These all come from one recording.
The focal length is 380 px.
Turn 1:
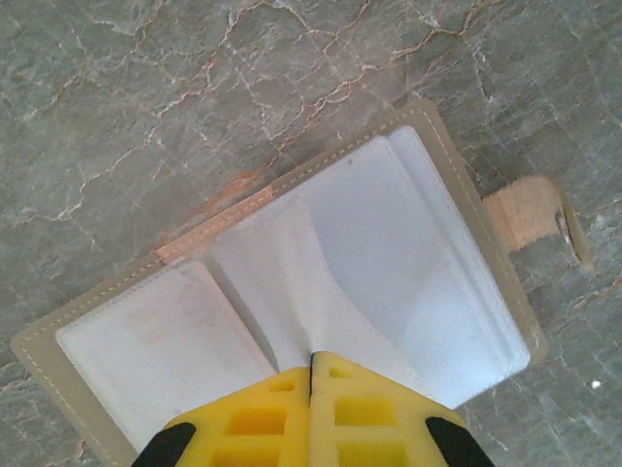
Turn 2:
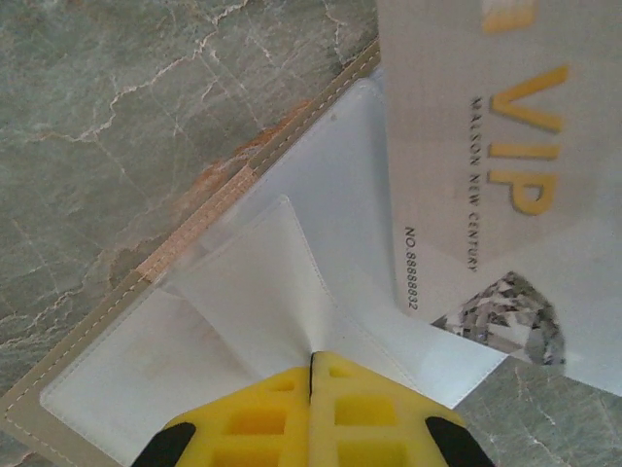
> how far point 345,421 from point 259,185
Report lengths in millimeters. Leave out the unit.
64
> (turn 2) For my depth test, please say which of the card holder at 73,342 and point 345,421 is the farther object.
card holder at 73,342
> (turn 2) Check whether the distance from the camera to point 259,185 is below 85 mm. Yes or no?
No.
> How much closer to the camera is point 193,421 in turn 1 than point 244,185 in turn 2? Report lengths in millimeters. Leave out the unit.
42
